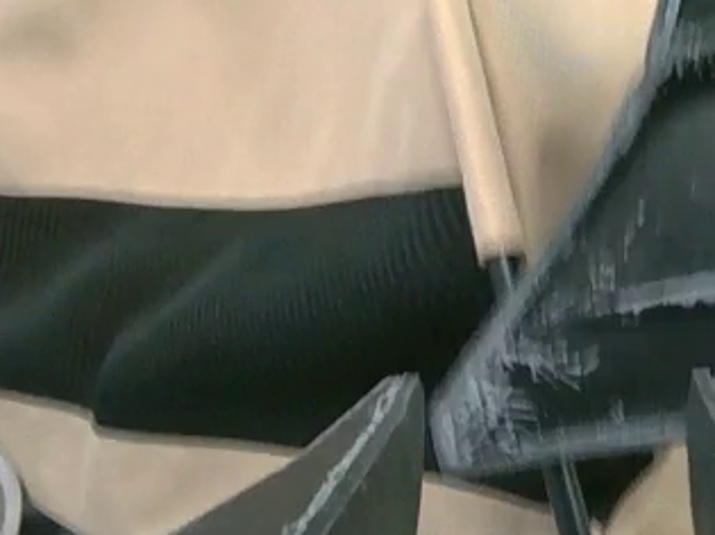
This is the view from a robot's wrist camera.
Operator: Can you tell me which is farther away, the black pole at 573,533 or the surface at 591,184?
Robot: The black pole at 573,533.
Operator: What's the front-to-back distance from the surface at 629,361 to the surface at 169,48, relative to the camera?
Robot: 19.6 centimeters.
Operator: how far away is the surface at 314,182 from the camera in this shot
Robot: 30.7 centimeters.
